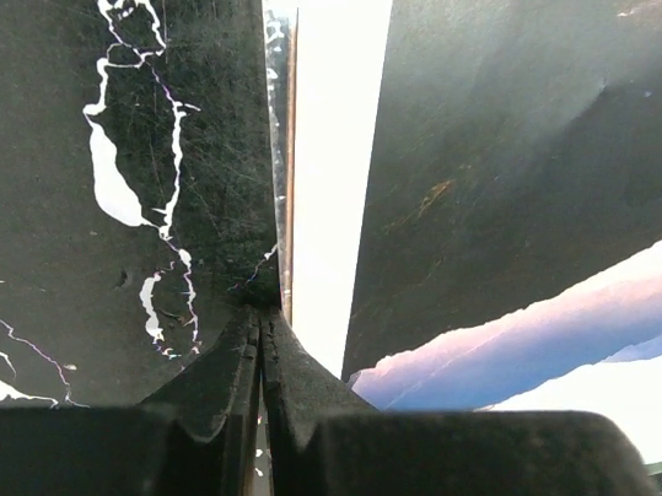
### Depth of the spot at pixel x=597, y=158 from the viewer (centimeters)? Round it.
The camera is 13 cm from the spot at pixel x=597, y=158.

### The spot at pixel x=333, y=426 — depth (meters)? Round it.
It's 0.03 m away.

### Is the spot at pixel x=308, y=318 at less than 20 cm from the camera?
Yes

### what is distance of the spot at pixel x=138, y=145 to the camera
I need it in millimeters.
I'd estimate 103 mm.

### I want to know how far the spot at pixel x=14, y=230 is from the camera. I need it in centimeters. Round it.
The depth is 11 cm.

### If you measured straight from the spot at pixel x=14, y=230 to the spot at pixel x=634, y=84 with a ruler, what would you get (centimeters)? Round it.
The distance is about 14 cm.

